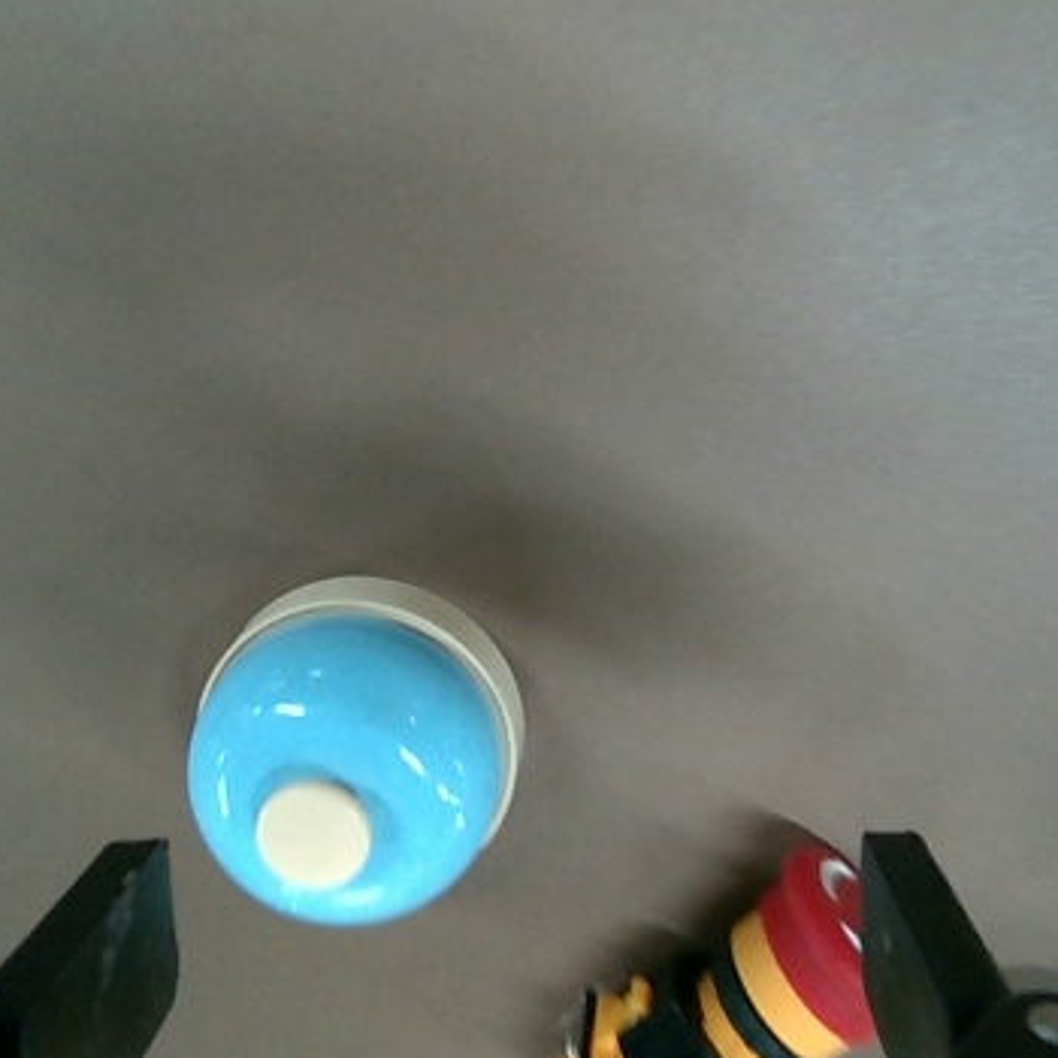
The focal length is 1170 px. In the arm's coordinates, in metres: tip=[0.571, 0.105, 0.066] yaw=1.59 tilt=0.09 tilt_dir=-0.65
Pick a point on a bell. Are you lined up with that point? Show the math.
Bell: at (355, 751)
Spot straight below the gripper: (556, 660)
Error right in the image ≈ -0.032 m
Error up in the image ≈ -0.002 m
Image right, in the arm's axes = (cos(yaw), sin(yaw)) = (cos(1.59), sin(1.59)) = (-0.019, 1.000)
Image up, in the arm's axes = (-sin(yaw), cos(yaw)) = (-1.000, -0.019)
Move = error right · image right + error up · image up = -0.032 · (-0.019, 1.000) + (-0.002) · (-1.000, -0.019) = (0.003, -0.032) m
New position = tip + move = (0.571, 0.105) + (0.003, -0.032) = (0.574, 0.073) m
Length of the move = √(0.003² + (-0.032)²) = 0.032 m
Lined up (within 0.02 m)? 0.032 ≥ 0.02, so no
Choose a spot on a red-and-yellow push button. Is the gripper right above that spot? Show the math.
Red-and-yellow push button: at (784, 986)
Spot straight below the gripper: (556, 660)
Error right in the image ≈ 0.044 m
Error up in the image ≈ -0.052 m
Image right, in the arm's axes = (cos(yaw), sin(yaw)) = (cos(1.59), sin(1.59)) = (-0.019, 1.000)
Image up, in the arm's axes = (-sin(yaw), cos(yaw)) = (-1.000, -0.019)
Move = error right · image right + error up · image up = 0.044 · (-0.019, 1.000) + (-0.052) · (-1.000, -0.019) = (0.051, 0.045) m
New position = tip + move = (0.571, 0.105) + (0.051, 0.045) = (0.622, 0.150) m
Length of the move = √(0.051² + 0.045²) = 0.068 m
Lined up (within 0.02 m)? 0.068 ≥ 0.02, so no
